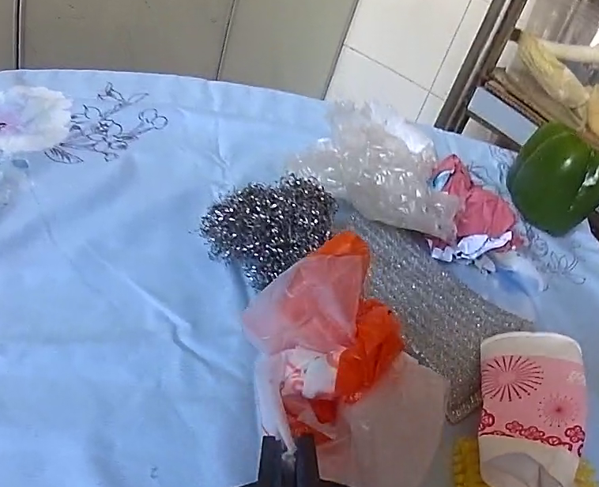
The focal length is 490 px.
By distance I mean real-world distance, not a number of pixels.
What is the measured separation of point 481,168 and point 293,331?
0.33 meters

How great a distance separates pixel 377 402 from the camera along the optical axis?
0.394ft

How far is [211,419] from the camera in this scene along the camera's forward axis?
0.565ft

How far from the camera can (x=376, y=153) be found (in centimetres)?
25.4

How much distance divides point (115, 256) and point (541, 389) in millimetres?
197

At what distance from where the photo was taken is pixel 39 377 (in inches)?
6.39

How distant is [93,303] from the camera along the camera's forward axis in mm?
196

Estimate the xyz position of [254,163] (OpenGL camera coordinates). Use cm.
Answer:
(-2.8, 5.1, -30.8)

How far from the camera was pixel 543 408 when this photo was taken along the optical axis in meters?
0.16

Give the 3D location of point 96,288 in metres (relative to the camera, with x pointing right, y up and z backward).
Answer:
(-0.090, -0.018, -0.203)

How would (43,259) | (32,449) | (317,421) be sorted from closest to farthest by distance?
1. (317,421)
2. (32,449)
3. (43,259)

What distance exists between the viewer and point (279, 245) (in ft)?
0.71

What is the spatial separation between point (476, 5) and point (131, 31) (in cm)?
66.7

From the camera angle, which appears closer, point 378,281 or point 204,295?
point 204,295

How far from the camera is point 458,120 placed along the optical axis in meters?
0.60

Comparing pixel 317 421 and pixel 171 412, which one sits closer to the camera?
pixel 317 421

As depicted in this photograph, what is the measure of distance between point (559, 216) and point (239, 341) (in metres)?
0.29

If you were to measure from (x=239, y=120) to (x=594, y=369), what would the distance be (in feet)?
0.95

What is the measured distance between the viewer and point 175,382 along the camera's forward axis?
0.592 feet

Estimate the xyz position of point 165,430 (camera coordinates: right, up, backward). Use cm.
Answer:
(-4.9, -6.7, -16.3)

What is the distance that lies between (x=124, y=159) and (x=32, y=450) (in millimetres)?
183

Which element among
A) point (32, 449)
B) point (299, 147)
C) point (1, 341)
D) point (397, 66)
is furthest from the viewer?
point (397, 66)

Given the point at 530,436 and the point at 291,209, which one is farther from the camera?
the point at 291,209
